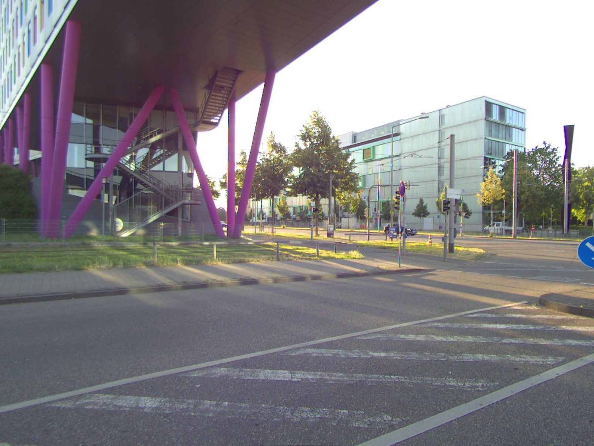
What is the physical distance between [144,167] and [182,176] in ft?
11.7

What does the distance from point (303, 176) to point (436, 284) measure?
1195 inches

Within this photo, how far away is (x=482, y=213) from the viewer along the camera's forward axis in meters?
74.5

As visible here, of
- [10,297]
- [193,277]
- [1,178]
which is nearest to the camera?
[10,297]

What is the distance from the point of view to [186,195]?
36339 millimetres

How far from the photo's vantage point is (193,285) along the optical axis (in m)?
9.29

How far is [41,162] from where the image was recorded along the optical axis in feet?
83.8

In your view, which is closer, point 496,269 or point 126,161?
point 496,269

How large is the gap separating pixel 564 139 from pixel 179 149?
64757 millimetres

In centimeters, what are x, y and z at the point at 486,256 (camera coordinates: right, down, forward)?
(965, 163, 1869)

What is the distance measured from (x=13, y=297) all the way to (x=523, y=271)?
48.4 feet

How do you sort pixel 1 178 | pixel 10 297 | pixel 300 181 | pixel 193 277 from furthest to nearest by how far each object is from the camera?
pixel 300 181
pixel 1 178
pixel 193 277
pixel 10 297

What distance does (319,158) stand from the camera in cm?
3794

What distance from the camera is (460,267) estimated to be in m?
14.1

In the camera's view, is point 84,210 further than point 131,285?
Yes

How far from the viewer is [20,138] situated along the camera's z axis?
34491 mm

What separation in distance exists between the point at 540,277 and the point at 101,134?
35.0 m

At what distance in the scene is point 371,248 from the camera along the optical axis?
22.3m

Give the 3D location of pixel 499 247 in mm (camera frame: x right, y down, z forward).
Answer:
(12581, 1472, 22753)

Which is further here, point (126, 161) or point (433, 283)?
point (126, 161)

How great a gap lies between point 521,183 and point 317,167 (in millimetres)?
39797

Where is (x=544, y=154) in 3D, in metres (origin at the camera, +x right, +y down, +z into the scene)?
(45.55, -12.16, 67.57)

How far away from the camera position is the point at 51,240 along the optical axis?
1999 centimetres
